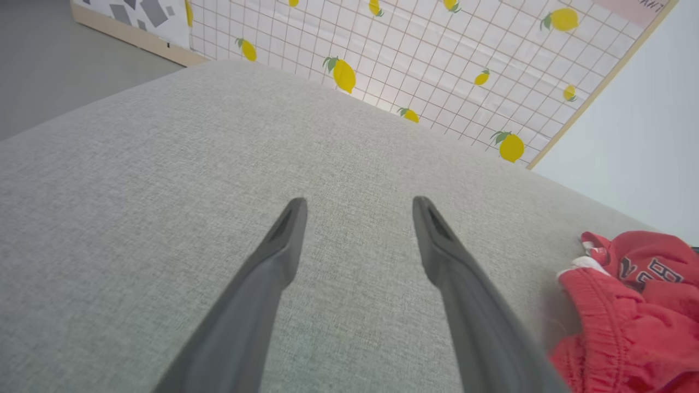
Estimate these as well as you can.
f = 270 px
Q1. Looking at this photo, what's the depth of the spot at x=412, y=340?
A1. 14.9 cm

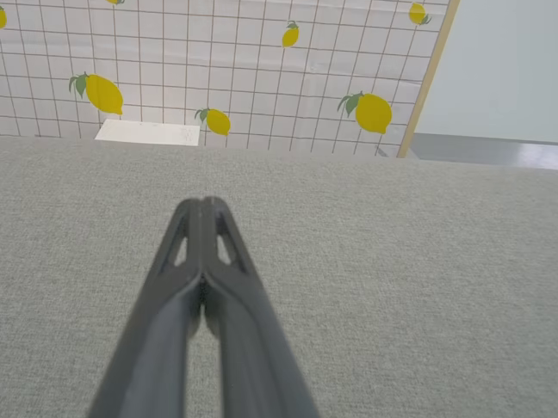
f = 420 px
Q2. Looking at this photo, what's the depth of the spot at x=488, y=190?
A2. 43.2 cm

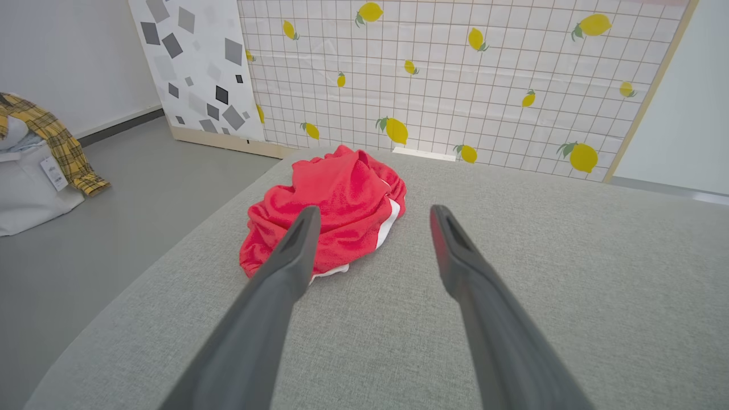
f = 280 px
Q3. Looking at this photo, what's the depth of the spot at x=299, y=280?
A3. 8.4 cm

